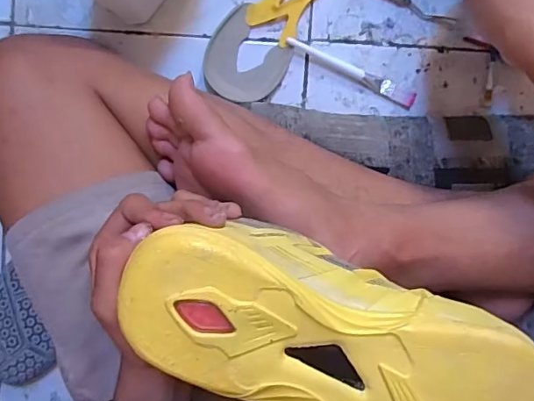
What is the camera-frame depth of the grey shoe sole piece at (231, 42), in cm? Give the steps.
Edges: (250, 3), (238, 104)
Physical size across the view ≈ 10.0 cm
Size in the image = √((250 − 238)² + (104 − 3)²) = 102 px
Focal length ≈ 490 px
Distance from the camera = focal length × physical size ÷ size in the image = 490 × 10.0 ÷ 102 = 48.0 cm
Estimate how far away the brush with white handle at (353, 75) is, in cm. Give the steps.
Edges: (287, 38), (414, 103)
Physical size across the view ≈ 14.3 cm
Size in the image = √((414 − 287)² + (103 − 38)²) = 143 px
Distance from the camera = focal length × physical size ÷ size in the image = 490 × 14.3 ÷ 143 = 49.0 cm
